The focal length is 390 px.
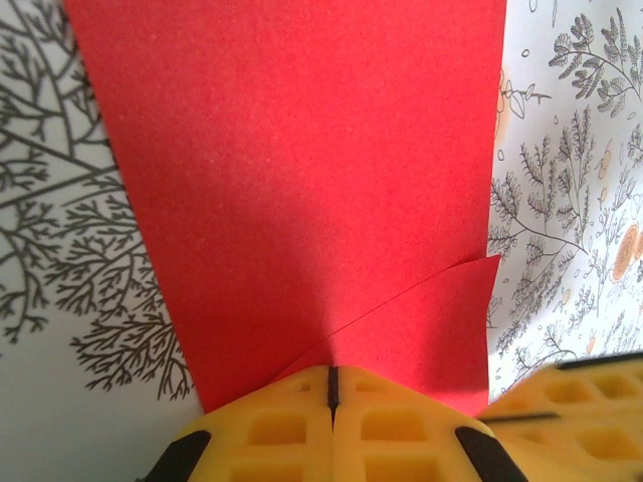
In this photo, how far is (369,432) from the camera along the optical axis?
2.79 inches

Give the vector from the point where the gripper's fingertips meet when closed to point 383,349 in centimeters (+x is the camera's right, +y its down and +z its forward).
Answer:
(1.4, -0.5, 1.1)

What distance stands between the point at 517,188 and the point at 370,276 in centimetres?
7.3

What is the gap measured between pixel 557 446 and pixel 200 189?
0.10m

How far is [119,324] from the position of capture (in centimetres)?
6.0

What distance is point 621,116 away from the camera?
183 mm

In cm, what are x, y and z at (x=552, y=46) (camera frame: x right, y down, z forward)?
(7.2, -6.2, 12.4)

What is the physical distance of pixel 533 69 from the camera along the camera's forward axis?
12.0 centimetres

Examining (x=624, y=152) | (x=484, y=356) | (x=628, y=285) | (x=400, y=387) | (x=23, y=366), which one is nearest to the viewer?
(x=23, y=366)

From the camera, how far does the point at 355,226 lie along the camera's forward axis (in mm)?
87

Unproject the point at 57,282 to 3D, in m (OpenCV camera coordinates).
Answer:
(-0.037, 0.006, 0.053)

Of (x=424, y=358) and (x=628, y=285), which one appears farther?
(x=628, y=285)

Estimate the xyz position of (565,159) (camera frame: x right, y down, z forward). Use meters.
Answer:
(0.095, -0.033, 0.153)

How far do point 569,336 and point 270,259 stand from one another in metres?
0.22

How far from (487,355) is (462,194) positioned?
7.3cm

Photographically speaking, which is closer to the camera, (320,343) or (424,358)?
(320,343)

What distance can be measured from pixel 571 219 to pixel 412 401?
0.15 m

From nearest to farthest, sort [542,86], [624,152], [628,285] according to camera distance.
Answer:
[542,86] < [624,152] < [628,285]

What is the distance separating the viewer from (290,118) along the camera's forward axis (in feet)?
0.23

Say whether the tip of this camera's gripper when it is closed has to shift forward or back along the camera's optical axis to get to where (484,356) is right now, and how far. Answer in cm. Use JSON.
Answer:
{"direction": "forward", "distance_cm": 5.4}

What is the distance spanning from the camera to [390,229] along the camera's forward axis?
0.09 metres

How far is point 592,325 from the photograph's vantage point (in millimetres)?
251

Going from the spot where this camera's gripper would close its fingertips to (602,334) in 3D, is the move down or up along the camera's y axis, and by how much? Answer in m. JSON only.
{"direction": "down", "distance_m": 0.032}

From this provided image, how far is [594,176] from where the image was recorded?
18.0 cm

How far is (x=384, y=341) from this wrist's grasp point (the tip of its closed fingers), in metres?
0.02

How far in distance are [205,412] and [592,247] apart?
21.4 centimetres

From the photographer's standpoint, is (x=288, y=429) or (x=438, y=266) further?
(x=438, y=266)
